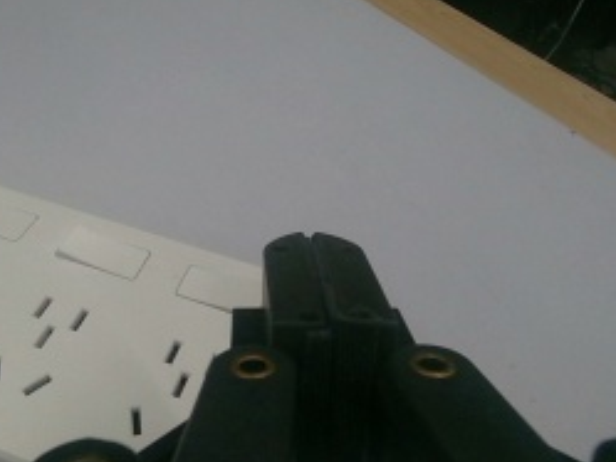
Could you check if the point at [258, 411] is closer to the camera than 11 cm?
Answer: yes
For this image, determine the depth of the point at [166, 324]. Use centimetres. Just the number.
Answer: 16.3
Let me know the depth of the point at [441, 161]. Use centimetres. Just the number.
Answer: 28.5
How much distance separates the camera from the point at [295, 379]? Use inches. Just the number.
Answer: 2.8
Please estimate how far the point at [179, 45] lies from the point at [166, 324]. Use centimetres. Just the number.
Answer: 21.9
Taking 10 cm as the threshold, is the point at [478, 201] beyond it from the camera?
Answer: yes
